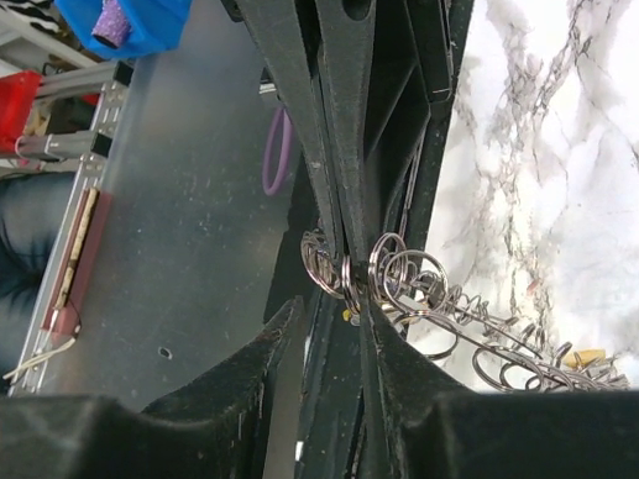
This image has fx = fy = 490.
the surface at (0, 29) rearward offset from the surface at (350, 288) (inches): 67.9
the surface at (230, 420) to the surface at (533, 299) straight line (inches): 12.4
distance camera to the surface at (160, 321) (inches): 22.6
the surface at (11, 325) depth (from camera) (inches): 35.2
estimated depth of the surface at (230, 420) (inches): 2.6
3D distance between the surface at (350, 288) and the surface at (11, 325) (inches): 36.7
